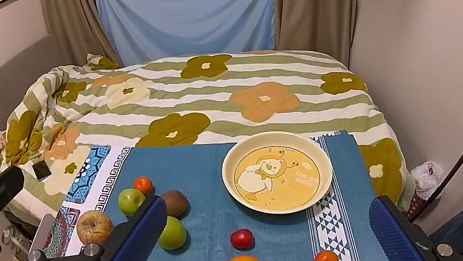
**Question:** Could you work out how the yellow plate located at (271, 172) must move to reach the blue cloth located at (219, 8), in terms of the camera's left/right, up/down and forward/back? No need to be exact.
**Answer:** left by 328 mm, up by 910 mm and forward by 998 mm

**Question:** Does the width of the yellow plate located at (271, 172) fall short of 500 mm?
**Answer:** yes

